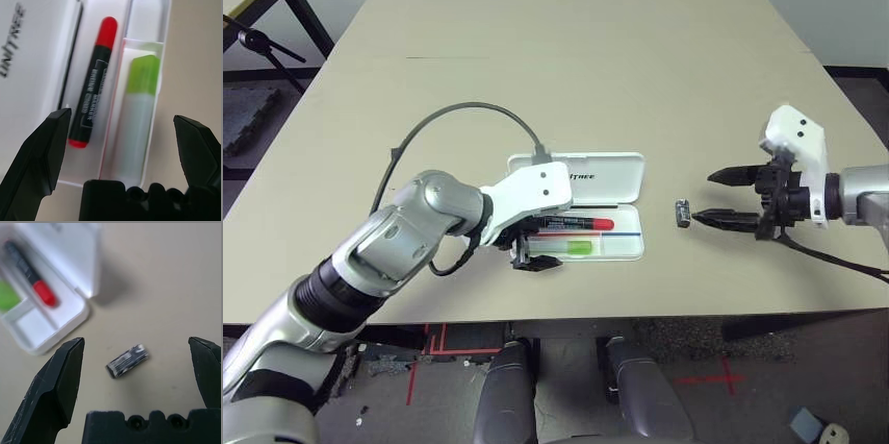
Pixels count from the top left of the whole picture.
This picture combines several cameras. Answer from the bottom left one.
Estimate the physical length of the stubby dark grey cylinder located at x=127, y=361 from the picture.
4.3cm
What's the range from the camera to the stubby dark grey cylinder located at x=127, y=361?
17.7cm
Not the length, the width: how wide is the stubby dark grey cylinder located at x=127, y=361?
1.7cm
